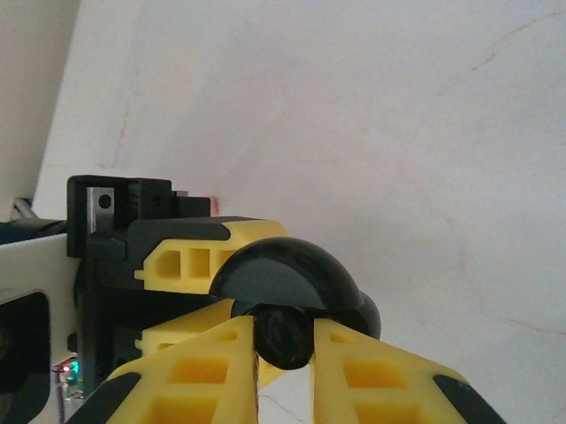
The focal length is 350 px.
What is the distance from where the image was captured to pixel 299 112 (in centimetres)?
27.5

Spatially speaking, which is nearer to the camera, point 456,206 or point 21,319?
point 21,319

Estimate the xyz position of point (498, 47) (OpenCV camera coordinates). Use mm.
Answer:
(125, -95, 199)

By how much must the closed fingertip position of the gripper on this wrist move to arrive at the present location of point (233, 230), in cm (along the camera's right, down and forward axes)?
(-1.8, -2.7, 2.9)

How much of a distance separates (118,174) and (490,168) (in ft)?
1.27

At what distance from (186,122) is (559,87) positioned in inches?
11.75

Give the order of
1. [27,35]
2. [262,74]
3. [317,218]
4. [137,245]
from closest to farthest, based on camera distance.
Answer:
1. [137,245]
2. [317,218]
3. [262,74]
4. [27,35]

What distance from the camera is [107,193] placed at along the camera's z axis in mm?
148

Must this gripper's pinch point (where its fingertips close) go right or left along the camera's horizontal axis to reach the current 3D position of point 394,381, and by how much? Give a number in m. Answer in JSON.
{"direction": "right", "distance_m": 0.021}

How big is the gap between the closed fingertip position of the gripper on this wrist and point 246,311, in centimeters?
1.9

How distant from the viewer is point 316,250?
3.73 inches

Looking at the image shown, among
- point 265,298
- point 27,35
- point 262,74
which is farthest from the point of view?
point 27,35

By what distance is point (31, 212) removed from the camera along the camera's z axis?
0.58 meters

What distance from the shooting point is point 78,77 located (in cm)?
49.3

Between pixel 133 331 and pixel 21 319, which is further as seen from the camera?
pixel 133 331

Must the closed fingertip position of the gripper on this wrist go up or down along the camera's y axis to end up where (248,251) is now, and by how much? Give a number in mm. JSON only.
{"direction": "up", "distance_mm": 23}

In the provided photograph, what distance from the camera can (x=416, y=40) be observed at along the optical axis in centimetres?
22.5

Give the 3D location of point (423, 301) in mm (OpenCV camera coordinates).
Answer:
(89, 56, 216)

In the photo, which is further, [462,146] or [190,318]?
[462,146]

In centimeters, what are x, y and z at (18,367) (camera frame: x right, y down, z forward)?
(-7.9, 4.7, 10.4)

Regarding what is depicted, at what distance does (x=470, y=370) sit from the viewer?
0.654 feet

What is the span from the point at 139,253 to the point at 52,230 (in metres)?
0.09

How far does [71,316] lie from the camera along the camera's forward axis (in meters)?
0.14

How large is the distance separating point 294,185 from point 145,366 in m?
0.22

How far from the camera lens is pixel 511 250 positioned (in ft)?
0.63

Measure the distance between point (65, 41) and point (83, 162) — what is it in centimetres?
24.1

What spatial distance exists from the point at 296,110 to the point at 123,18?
1.011 feet
